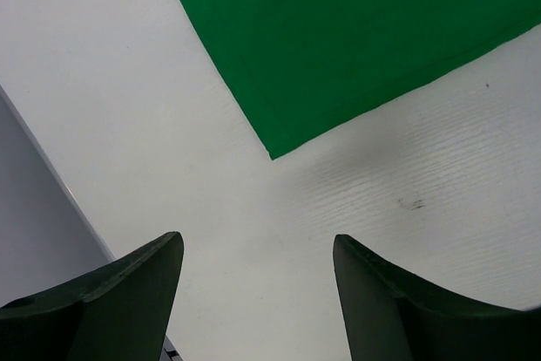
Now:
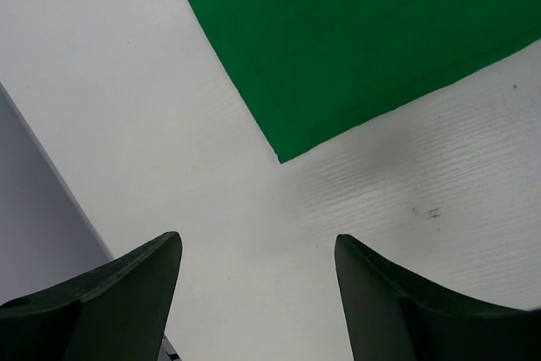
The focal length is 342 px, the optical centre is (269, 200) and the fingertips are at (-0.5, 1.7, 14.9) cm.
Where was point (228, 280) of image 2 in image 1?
[225, 275]
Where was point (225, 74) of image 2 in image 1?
[219, 77]
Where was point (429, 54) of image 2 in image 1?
[407, 56]
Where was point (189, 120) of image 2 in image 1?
[185, 121]
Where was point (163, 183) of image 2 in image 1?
[161, 183]
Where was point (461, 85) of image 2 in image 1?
[437, 84]
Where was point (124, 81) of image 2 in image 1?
[121, 85]
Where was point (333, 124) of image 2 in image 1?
[321, 122]
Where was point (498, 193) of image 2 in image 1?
[476, 183]
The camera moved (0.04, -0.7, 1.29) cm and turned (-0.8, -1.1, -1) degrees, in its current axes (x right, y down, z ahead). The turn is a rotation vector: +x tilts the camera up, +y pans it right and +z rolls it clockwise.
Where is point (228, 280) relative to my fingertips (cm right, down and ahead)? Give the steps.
In image 1: (225, 275)
Lens distortion: small
Without the rotation = (225, 275) rotated by (0.8, 1.1, 1) degrees = (231, 269)
Disparity in y = 269 - 280 = -11 px
Pixels from centre = 269 - 200 = 69 px
Depth = (focal length · move down - pixels from centre · move ahead) / disparity = (342 · (-0.7) - 69 · 1.29) / (-11) = (-239.4 - 89.01) / (-11) = -328.41 / (-11) = 29.9 cm
Right of the camera = (x - centre x) · depth / focal length = (228 - 269) · 29.9 / 342 = -3.6 cm
Down from the camera = (y - centre y) · depth / focal length = (280 - 200) · 29.9 / 342 = 7.0 cm
From the fingertips = (right, down, depth) - fingertips = (-3.6, 7.0, 29.9) - (-0.5, 1.7, 14.9) = (-3.1, 5.3, 15.0) cm
Between the fingers? no
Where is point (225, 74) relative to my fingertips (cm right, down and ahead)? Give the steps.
In image 1: (219, 77)
Lens distortion: small
Without the rotation = (219, 77) rotated by (0.8, 1.1, 1) degrees = (228, 71)
Disparity in x = 228 - 225 = 3 px, too small to triangulate
Depth ≈ 23.2 cm
Right of the camera = (x - centre x) · depth / focal length = (225 - 269) · 23.2 / 342 = -3.0 cm
Down from the camera = (y - centre y) · depth / focal length = (74 - 200) · 23.2 / 342 = -8.5 cm
From the fingertips = (right, down, depth) - fingertips = (-3.0, -8.5, 23.2) - (-0.5, 1.7, 14.9) = (-2.5, -10.2, 8.3) cm
Between the fingers? no
